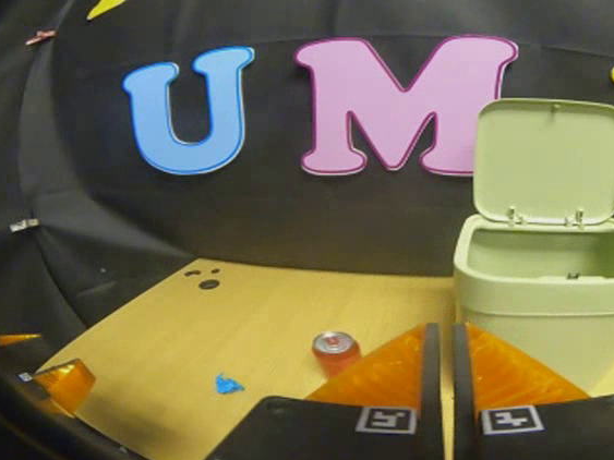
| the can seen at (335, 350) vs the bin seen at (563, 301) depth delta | 20.0 centimetres |
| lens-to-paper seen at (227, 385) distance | 47.4 centimetres |
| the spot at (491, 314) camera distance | 24.6 centimetres |
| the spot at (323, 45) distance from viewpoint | 47.4 centimetres |
